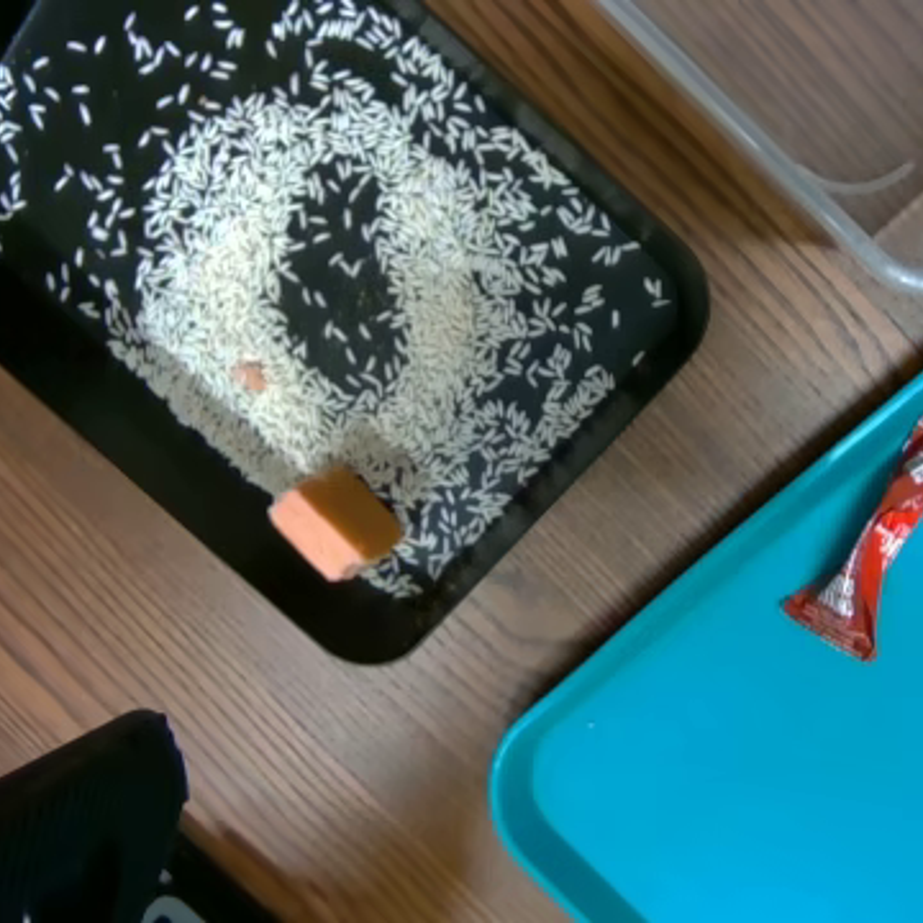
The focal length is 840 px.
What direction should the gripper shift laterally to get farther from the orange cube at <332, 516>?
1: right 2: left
1: right
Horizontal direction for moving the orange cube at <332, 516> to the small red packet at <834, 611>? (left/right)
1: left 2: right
2: right
